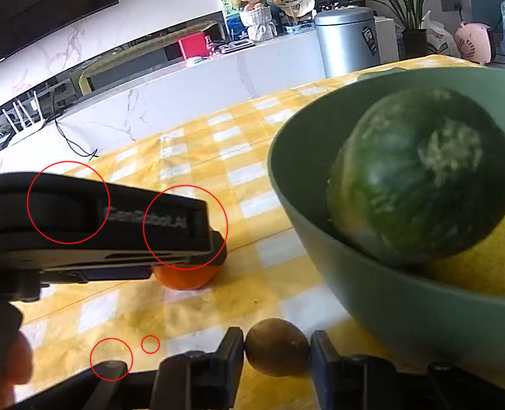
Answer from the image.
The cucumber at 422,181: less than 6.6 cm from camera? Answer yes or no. yes
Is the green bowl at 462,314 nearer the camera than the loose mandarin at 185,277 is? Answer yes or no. yes
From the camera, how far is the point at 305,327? 17.7 cm
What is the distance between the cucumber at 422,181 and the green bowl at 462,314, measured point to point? 4.6 cm
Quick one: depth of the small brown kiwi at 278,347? 12.4 cm
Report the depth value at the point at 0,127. 164.3 cm
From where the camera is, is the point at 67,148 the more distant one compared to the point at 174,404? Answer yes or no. yes
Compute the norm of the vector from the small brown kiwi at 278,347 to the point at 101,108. 164.4 cm
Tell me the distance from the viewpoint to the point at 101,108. 154.7 cm
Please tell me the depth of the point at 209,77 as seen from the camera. 160.8 cm
